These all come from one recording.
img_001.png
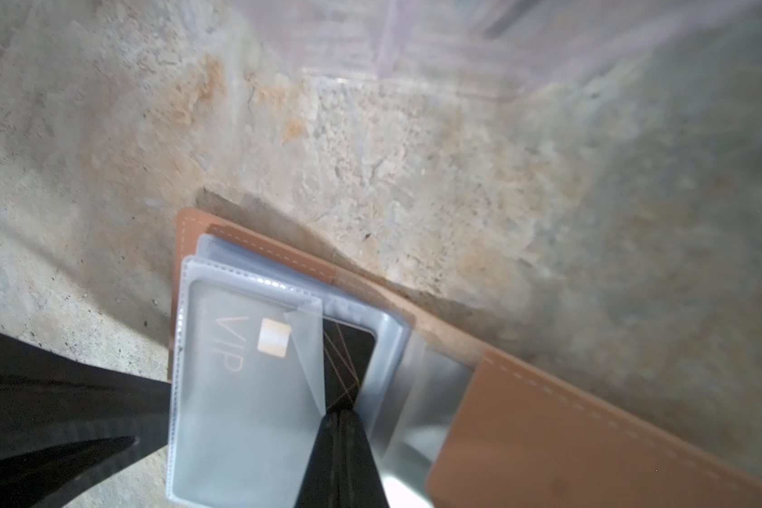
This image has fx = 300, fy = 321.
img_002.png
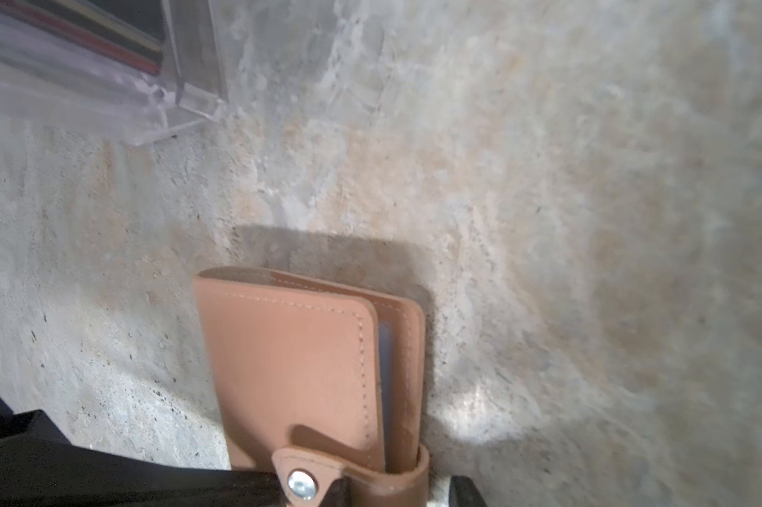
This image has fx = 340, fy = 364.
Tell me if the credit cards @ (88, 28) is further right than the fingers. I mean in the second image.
No.
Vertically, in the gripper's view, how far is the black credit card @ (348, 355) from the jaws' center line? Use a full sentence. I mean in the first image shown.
In the wrist view, the vertical jog that puts the tool tip in line with the black credit card @ (348, 355) is 2.0 centimeters up.
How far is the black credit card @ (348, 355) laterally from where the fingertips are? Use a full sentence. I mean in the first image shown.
Lining my fingers up with the black credit card @ (348, 355) takes a sideways move of 0.4 centimeters right.
